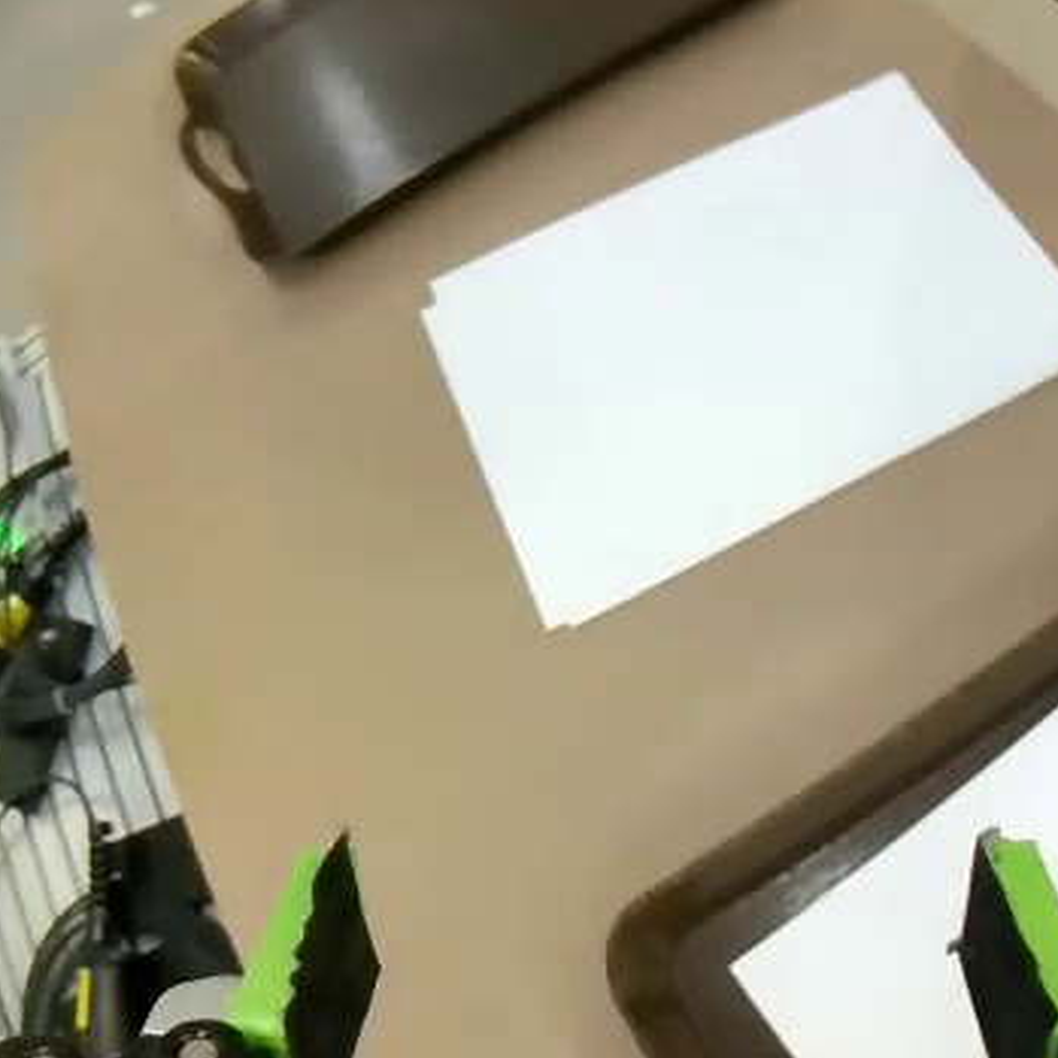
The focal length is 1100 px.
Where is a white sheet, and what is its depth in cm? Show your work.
Location: (732, 338)
Edge pixels: (483, 464), (1001, 205)
Apparent size = √((1001 − 483)² + (464 − 205)²) = 579 px
Real size ≈ 30.1 cm
Depth = focal length × real size / apparent size = 1100 × 30.1 / 579 = 57.2 cm
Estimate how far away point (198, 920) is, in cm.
62.5
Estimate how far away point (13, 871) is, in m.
0.676
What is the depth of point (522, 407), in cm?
55.6
